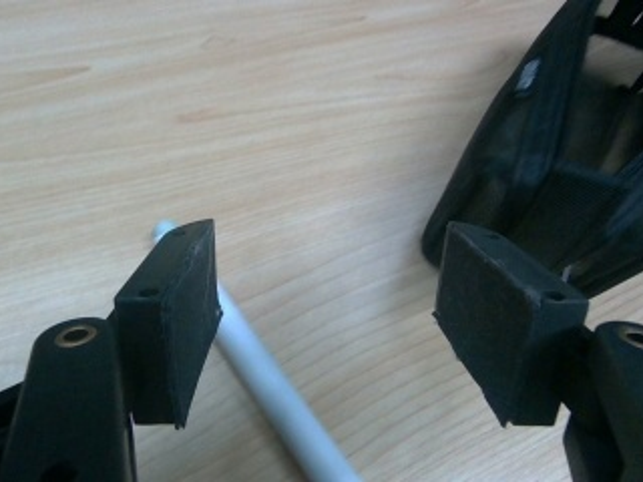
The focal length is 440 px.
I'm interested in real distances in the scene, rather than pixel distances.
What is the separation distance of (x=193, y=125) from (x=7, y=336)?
12.5 cm

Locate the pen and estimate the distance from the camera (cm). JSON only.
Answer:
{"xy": [266, 370], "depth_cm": 14.8}

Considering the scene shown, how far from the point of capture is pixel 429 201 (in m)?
0.212

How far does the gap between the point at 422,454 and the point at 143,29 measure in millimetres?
264

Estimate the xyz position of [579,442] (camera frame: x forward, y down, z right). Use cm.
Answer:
(6.8, 3.1, 3.9)

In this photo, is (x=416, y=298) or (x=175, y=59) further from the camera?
(x=175, y=59)

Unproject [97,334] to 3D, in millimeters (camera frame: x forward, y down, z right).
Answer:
(67, 15, -36)

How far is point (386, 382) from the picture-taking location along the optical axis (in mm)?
162

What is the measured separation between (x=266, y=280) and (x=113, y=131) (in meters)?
0.109

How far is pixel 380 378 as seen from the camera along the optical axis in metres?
0.163

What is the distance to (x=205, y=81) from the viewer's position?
0.771 ft

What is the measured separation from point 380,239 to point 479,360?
109 millimetres

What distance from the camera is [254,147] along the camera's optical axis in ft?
0.701

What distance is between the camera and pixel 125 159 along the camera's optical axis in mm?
197

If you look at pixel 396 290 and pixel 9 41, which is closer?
pixel 396 290

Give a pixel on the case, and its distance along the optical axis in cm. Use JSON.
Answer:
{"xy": [587, 171], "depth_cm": 11.3}

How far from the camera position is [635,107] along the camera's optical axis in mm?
271

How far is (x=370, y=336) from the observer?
0.171 m

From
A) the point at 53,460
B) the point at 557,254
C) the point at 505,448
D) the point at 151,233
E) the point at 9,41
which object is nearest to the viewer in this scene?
the point at 53,460
